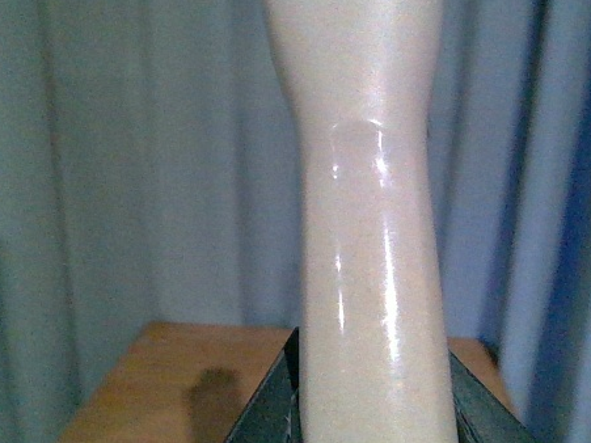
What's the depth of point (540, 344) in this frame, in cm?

60.7 centimeters.

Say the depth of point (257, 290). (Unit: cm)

69.2 centimeters.

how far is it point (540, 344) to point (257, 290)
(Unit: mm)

358 millimeters.

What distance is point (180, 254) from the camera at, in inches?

27.0 inches.

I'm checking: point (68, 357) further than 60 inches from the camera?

No.

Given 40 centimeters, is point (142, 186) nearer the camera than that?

No.

